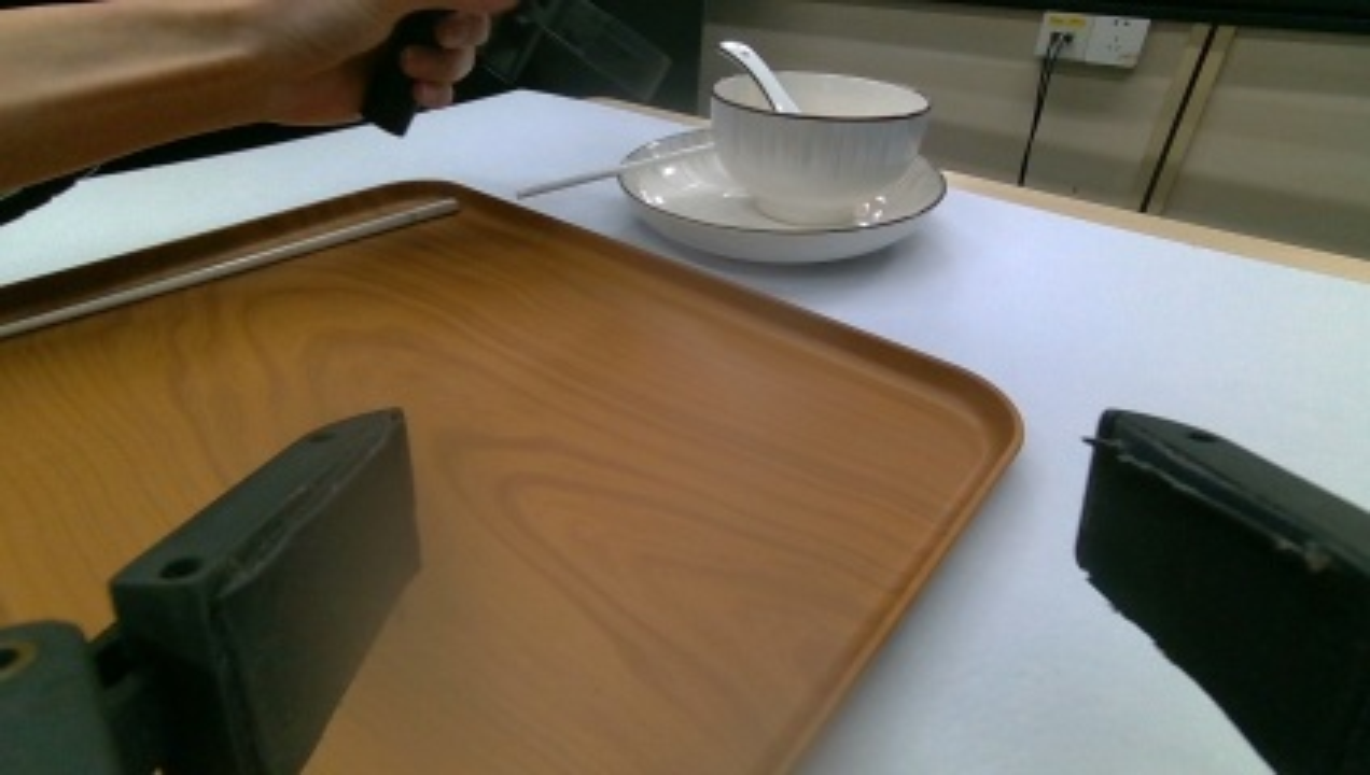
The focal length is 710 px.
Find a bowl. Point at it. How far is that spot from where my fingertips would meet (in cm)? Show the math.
Where the fingertips would meet: pixel (739, 427), depth ≈ 11.2 cm
Bowl: pixel (815, 159), depth ≈ 33.9 cm
Forward = object depth − fingertip depth = 33.9 − 11.2 = 22.7 cm
Right of the fingertips ≈ 5.5 cm
Down from the fingertips ≈ -11.6 cm
Total distance = √(forward² + right² + down²) = √(22.7² + 5.5² + (-11.6)²) = 26.1 cm
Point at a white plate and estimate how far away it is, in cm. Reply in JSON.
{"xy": [693, 185], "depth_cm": 43.4}
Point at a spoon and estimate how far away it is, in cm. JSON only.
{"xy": [735, 50], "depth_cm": 40.7}
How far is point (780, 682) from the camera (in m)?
0.17
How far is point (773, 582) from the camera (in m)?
0.19
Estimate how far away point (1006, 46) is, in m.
1.39
